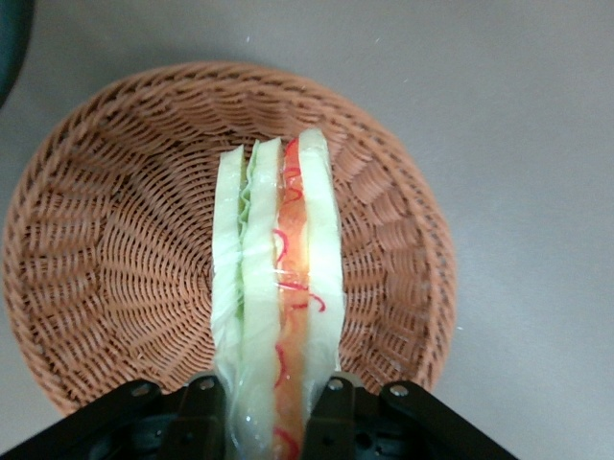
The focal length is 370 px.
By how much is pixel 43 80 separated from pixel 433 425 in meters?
0.32

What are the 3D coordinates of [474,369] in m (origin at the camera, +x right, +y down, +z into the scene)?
(0.135, 0.110, 0.302)

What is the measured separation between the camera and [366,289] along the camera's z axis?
0.899ft

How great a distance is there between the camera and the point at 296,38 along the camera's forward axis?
0.25m

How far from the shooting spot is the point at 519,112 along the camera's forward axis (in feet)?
0.85

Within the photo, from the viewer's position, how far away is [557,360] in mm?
298

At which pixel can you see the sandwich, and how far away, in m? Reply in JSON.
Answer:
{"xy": [278, 287], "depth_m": 0.125}

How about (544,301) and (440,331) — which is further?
(544,301)

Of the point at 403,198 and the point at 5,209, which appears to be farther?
the point at 5,209

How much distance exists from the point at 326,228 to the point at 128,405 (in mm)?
85

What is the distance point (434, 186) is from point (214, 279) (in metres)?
0.19

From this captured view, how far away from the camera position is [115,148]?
0.24 metres

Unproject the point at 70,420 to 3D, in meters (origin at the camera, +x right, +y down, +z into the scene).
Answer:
(-0.063, 0.049, 0.098)

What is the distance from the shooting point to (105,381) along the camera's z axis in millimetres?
279

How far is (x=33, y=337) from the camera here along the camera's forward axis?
252 millimetres

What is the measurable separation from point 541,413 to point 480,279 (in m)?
0.13

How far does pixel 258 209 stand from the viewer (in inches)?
5.68

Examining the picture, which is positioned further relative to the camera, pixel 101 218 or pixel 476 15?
pixel 101 218
